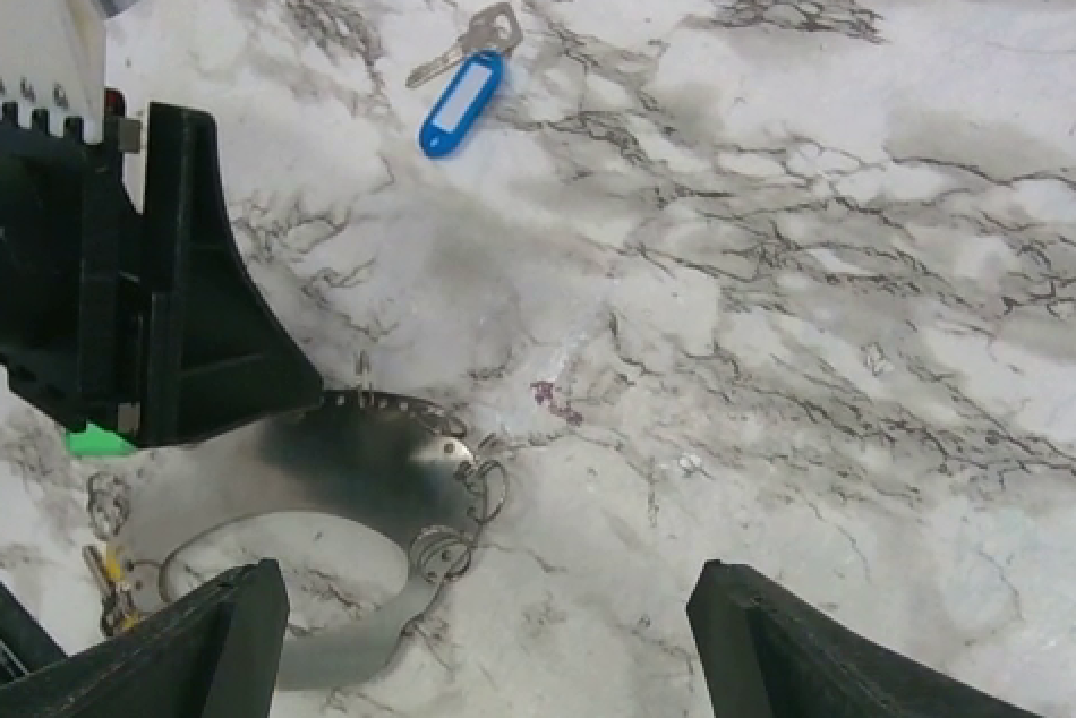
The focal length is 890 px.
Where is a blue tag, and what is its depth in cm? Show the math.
Position in the image: (465, 96)
Edges: (428, 155), (495, 53)
Apparent span = sqrt((495 - 428)^2 + (155 - 53)^2) = 122 px
Physical span ≈ 4.9 cm
Depth = focal length * physical span / apparent span = 890 * 4.9 / 122 = 35.7 cm
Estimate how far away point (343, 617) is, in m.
0.342
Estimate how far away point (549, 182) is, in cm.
34.6
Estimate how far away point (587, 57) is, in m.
0.350
